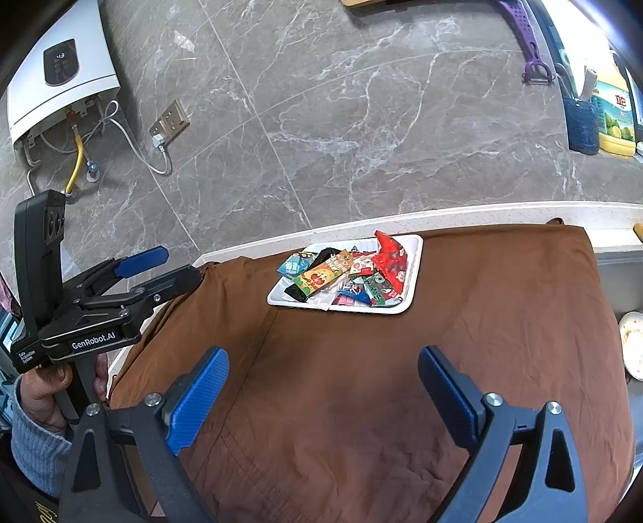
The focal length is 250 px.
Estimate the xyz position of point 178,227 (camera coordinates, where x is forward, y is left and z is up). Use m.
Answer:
(0.712, 0.465, 0.158)

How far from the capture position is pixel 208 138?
49.8 cm

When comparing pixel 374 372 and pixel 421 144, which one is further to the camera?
pixel 421 144

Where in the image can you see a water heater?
(60, 68)

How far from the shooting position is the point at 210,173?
22.30 inches

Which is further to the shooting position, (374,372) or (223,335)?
(223,335)

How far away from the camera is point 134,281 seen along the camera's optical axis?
1.879 ft

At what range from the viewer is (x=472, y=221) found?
42.0 centimetres

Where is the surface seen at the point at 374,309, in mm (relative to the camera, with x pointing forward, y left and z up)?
(358, -86, -53)

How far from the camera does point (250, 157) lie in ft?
1.659

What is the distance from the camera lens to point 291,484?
0.209m

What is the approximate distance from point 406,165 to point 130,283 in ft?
2.530

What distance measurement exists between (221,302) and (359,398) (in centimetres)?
43.5

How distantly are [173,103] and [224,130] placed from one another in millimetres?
196

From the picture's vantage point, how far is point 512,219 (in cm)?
37.8

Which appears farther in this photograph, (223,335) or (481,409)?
(223,335)

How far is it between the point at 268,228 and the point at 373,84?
438 mm

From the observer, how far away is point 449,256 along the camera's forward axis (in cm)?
41.6
